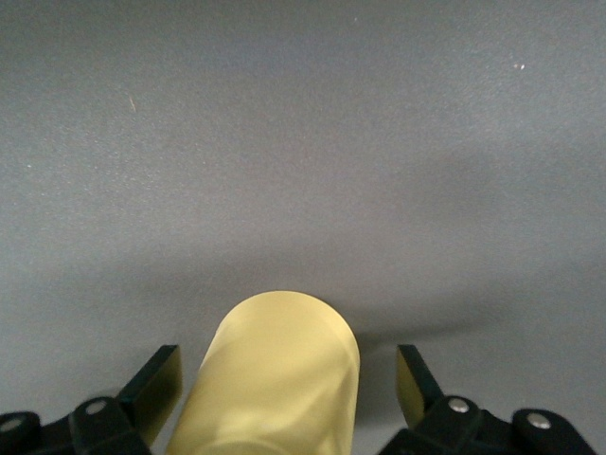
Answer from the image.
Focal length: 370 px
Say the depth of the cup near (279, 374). ~12.4 centimetres
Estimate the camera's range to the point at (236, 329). ~15.5 centimetres
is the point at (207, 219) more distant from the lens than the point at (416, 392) Yes
